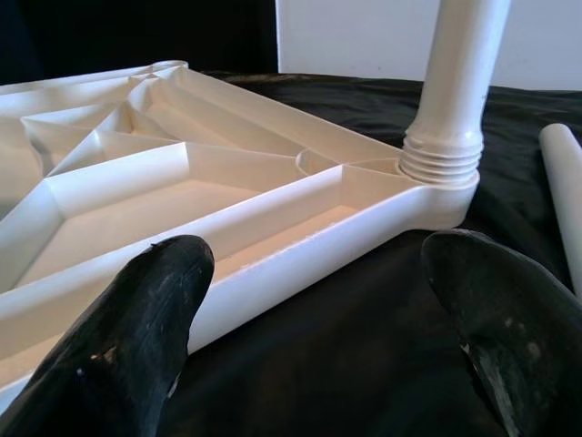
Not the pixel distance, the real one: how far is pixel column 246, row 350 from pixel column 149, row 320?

about 10.1 centimeters

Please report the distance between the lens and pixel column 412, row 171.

about 22.4 centimeters

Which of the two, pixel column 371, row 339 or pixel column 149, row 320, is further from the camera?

pixel column 371, row 339

